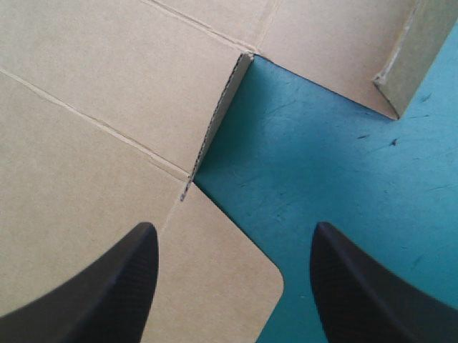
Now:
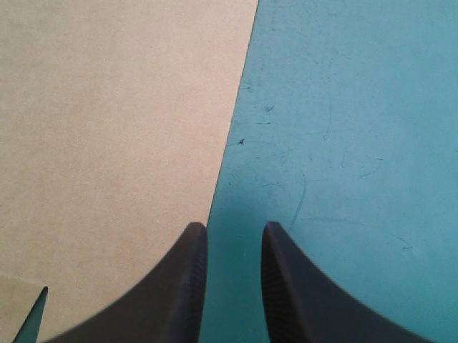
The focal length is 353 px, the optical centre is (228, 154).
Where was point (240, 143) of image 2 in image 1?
[393, 144]
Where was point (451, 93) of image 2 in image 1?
out of view
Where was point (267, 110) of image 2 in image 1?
[422, 100]
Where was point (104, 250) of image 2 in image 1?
[260, 268]
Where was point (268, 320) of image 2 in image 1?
on the gripper
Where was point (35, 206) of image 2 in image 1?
[188, 231]
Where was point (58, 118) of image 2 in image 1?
[191, 144]
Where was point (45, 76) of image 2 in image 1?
[170, 102]
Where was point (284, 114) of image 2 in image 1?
[446, 102]
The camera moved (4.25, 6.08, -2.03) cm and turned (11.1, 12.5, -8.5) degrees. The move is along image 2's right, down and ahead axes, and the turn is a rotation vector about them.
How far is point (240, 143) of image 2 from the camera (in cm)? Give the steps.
In image 1: (393, 144)
Lens distortion: small
With the camera's turn undone = (393, 144) rotated by (-11.1, -12.5, 8.5) degrees = (304, 229)
Parallax in y = 229 - 143 = 86 px
Pixels from centre = 229 - 154 = 75 px
Depth = (focal length * move down - pixels from centre * move ahead) / parallax = (353 * 6.08 - 75 * (-2.03)) / 86 = (2146.24 - (-152.25)) / 86 = 2298.49 / 86 = 26.7 cm
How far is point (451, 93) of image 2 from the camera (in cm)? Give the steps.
In image 1: out of view, so can't triangulate
Depth by eye ≈ 27.1 cm
